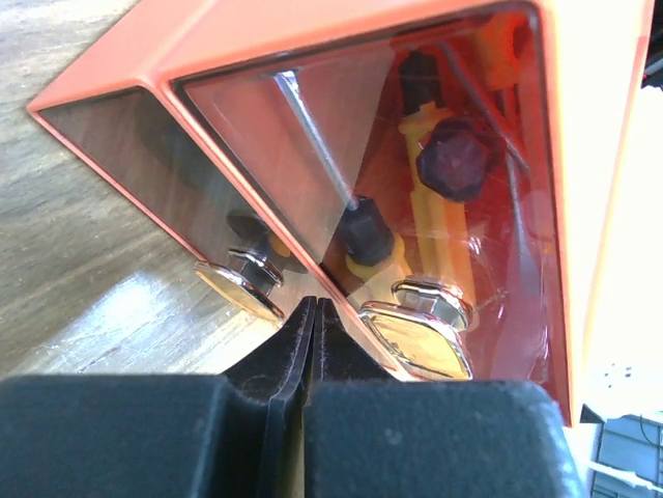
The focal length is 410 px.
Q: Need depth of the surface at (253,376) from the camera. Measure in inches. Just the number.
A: 3.0
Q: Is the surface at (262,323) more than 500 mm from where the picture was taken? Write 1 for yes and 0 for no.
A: 0
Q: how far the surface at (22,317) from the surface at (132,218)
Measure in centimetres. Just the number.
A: 4.9
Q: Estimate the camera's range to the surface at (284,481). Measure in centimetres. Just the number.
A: 6.7
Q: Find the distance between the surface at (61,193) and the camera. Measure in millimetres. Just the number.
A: 136
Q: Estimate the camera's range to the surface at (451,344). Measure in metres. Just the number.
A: 0.106
